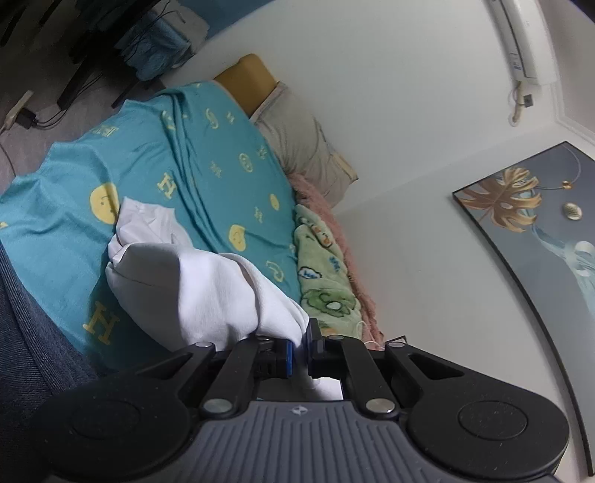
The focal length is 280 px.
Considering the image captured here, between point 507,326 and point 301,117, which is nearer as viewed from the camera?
point 507,326

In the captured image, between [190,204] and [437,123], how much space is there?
1543 millimetres

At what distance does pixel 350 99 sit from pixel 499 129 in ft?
3.509

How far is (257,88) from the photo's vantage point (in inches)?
45.02

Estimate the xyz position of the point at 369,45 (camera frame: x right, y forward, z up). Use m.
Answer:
(0.366, 1.117, 1.137)

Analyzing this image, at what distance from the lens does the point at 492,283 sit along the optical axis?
962 mm

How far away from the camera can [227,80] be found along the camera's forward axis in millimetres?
1101

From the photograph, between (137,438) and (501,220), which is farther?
(501,220)

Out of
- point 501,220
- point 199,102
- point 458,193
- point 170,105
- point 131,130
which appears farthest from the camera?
point 458,193

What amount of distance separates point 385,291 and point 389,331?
213mm

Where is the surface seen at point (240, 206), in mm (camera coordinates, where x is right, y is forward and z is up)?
(-175, 785, 154)

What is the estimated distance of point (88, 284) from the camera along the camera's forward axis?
28.8 centimetres

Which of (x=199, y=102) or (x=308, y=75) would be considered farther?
(x=308, y=75)

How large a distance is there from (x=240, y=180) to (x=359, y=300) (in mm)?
611

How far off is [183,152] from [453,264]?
1.154 meters

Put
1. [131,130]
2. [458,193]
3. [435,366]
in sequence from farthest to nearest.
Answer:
1. [458,193]
2. [131,130]
3. [435,366]

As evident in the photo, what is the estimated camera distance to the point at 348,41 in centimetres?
110.6

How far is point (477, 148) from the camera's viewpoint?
1.484 metres

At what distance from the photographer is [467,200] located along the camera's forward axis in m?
1.284

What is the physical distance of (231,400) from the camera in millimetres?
62

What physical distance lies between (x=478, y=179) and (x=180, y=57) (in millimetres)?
1682

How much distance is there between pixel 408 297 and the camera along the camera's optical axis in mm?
1161

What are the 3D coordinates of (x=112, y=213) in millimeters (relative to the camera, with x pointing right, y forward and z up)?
(-298, 363, 73)
